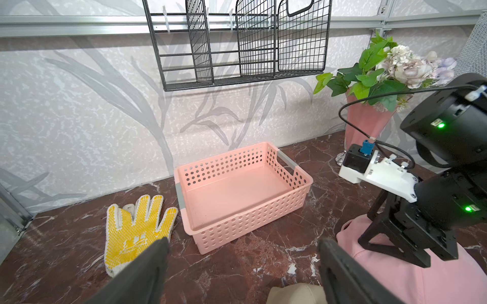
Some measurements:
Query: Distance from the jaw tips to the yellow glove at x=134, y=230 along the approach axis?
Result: 20.6cm
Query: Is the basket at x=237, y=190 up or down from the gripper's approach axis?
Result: down
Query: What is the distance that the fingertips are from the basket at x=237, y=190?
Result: 39.6cm
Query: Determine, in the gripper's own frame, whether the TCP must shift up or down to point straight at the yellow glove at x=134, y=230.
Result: down
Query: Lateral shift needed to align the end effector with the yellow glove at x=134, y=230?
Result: left by 24.4cm
